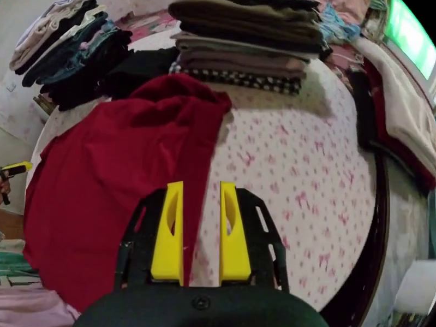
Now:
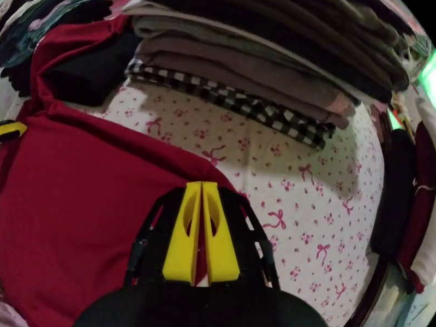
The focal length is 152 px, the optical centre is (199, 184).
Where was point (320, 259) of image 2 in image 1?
[320, 150]
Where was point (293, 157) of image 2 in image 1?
[281, 101]
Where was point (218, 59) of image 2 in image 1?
[226, 58]
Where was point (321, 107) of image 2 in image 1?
[285, 69]
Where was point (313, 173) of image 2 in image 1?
[296, 107]
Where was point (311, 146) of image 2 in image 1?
[290, 94]
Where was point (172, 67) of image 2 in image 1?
[200, 67]
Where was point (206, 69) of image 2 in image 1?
[220, 65]
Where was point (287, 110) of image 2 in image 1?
[268, 77]
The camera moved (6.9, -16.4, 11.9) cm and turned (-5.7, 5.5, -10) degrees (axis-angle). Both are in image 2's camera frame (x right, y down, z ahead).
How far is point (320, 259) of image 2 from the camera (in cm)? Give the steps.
Same point in image 1: (320, 150)
Lens distortion: too large to triangulate
Depth: about 16.3 cm
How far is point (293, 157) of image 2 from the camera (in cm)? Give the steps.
Same point in image 1: (281, 101)
Lens distortion: too large to triangulate
Depth: about 20.0 cm
